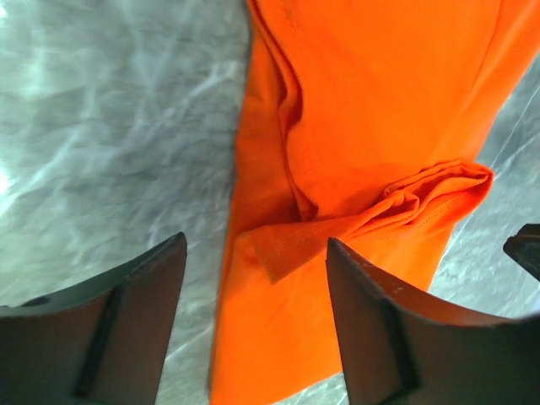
Q1. Need depth of the orange cloth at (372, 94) from the camera.
A1. It's 190 mm away.

Q2. Lateral offset direction of the orange cloth relative to the TCP: left or right?
A2. For the orange cloth, it's right.

